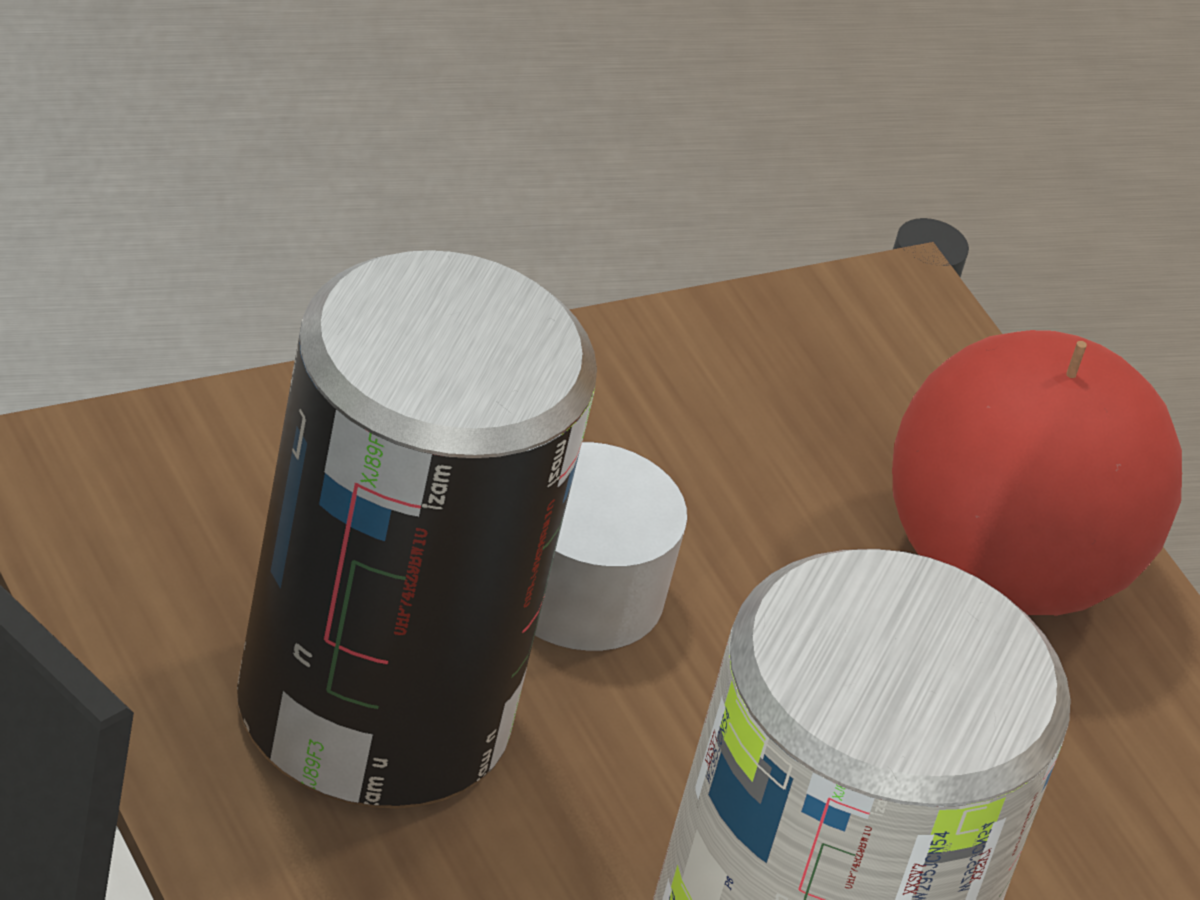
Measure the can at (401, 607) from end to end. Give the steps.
Physical size ~ 13.3 cm
Endpoints: (366, 806), (466, 254)
Size in the image = sqrt((466 - 366)**2 + (806 - 254)**2) = 561 px
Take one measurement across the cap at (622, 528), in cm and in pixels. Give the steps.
Physical size ~ 5.0 cm
Endpoints: (593, 649), (640, 456)
Size in the image = sqrt((640 - 593)**2 + (649 - 456)**2) = 199 px
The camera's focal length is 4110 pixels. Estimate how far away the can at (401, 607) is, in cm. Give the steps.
Depth = focal length * physical size / size in the image = 4110 * 13.3 / 561 = 97.4 cm
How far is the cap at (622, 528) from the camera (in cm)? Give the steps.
Depth = focal length * physical size / size in the image = 4110 * 5.0 / 199 = 103.3 cm
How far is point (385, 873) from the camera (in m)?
0.945
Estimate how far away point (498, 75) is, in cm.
285.7
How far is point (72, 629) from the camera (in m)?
0.984
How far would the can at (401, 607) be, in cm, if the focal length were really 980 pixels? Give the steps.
Depth = focal length * physical size / size in the image = 980 * 13.3 / 561 = 23.2 cm
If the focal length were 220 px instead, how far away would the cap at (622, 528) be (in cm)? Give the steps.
Depth = focal length * physical size / size in the image = 220 * 5.0 / 199 = 5.5 cm
